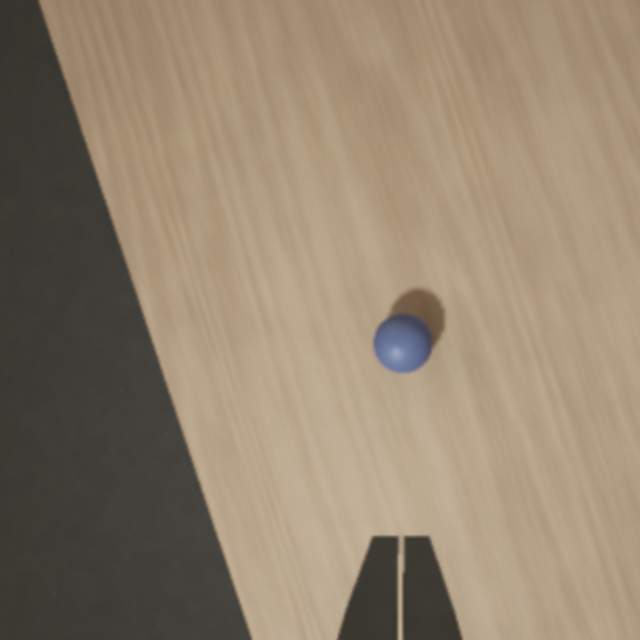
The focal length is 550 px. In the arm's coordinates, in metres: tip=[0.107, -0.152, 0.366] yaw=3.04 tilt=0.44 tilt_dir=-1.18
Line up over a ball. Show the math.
Ball: pixel (403, 342)
Spot straight below the gripper: (492, 360)
Gap right in the image: about -0.052 m
Gap up in the image: about 0.015 m
Image right, in the arm's axes = (cos(yaw), sin(yaw)) = (cos(3.04), sin(3.04)) = (-0.995, 0.101)
Image up, in the arm's axes = (-sin(yaw), cos(yaw)) = (-0.101, -0.995)
Move = gap right * image right + gap up * image up = -0.052 * (-0.995, 0.101) + 0.015 * (-0.101, -0.995) = (0.050, -0.020) m
New position = tip + move = (0.107, -0.152) + (0.050, -0.020) = (0.157, -0.172) m
Distance to move = sqrt(0.050^2 + (-0.020)^2) = 0.054 m
Lined up before the move (within 0.02 m)? 0.054 >= 0.02, so no
